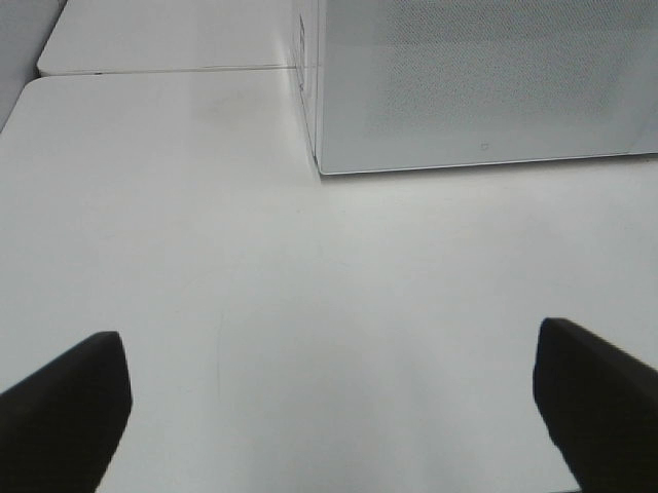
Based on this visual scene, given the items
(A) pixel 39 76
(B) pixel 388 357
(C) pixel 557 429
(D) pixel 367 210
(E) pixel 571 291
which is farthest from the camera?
(A) pixel 39 76

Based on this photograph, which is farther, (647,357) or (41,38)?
(41,38)

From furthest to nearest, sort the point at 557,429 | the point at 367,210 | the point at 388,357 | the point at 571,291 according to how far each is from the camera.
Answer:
the point at 367,210 → the point at 571,291 → the point at 388,357 → the point at 557,429

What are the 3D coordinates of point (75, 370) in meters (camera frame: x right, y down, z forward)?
(-0.048, 0.028, 0.098)

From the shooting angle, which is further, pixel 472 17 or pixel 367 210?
pixel 367 210

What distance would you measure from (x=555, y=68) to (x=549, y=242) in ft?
0.433

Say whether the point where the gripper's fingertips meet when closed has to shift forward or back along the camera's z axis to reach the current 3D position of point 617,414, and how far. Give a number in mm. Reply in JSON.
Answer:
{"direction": "back", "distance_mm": 30}

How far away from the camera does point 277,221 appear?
0.409 m

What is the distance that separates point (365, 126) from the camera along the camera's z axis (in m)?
0.398

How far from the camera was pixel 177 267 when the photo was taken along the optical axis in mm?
376

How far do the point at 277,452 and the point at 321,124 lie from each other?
0.770ft

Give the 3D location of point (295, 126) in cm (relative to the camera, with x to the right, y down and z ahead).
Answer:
(-3.1, -9.4, 49.0)

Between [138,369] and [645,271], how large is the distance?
0.367m

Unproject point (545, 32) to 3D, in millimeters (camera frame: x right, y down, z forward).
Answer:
(150, -132, 353)

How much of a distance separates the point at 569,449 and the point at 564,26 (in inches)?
12.78

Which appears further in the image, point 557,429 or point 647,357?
point 647,357

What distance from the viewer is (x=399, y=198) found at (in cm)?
42.9

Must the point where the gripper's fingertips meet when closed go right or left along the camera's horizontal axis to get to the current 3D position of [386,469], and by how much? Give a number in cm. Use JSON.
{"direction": "right", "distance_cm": 3.3}

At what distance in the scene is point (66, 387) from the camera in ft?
0.309

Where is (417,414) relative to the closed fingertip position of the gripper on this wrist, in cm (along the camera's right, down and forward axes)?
(5.5, 8.3, 18.7)

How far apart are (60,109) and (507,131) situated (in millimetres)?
415

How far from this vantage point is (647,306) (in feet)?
1.194

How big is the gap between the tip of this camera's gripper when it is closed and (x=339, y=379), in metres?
0.212

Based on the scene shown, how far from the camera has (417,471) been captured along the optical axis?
0.939 feet

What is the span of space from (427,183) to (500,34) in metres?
0.135

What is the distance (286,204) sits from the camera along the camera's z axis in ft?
1.382

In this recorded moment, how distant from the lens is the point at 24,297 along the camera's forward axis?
0.355 meters
